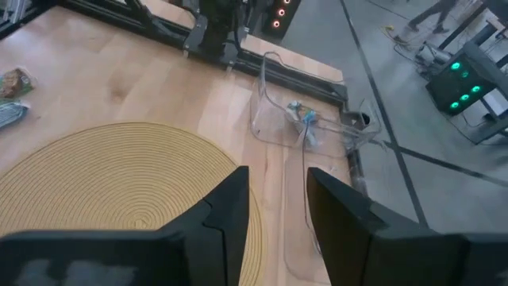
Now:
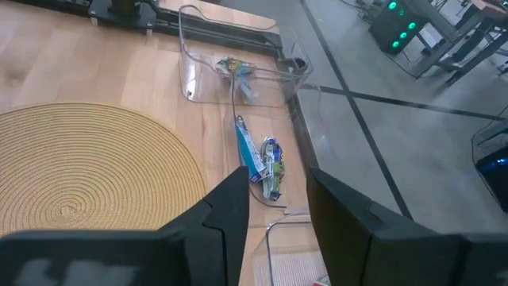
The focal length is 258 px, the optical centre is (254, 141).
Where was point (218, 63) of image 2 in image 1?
[288, 108]
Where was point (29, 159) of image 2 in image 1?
[117, 169]
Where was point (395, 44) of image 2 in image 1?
[454, 105]
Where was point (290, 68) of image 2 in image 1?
[353, 121]
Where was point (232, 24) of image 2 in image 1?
[302, 70]
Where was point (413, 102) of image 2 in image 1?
[469, 169]
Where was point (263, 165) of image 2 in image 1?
hidden
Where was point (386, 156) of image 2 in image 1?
[431, 223]
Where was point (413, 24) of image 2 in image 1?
[478, 87]
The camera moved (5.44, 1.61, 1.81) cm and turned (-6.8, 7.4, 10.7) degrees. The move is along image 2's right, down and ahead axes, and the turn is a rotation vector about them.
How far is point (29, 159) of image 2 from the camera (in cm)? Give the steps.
Match in image 1: (117, 169)
Lens distortion: small
Corrected for the turn = (117, 169) rotated by (6.8, -7.4, -10.7) degrees = (79, 169)
Shift in x = 79 - 29 = 50 px
Pixels from centre = 79 - 254 = -175 px
Depth = (focal length * move right - pixels from centre * move ahead) / shift = (258 * 5.44 - (-175) * 1.81) / 50 = (1403.52 - (-316.75)) / 50 = 1720.27 / 50 = 34.4 cm
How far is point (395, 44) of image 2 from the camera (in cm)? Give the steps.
Match in image 1: (454, 105)
Lens distortion: small
Corrected for the turn = (454, 105) rotated by (6.8, -7.4, -10.7) degrees = (398, 46)
Shift in x = 398 - 395 = 3 px, too small to triangulate
Estimated depth ≈ 301.5 cm
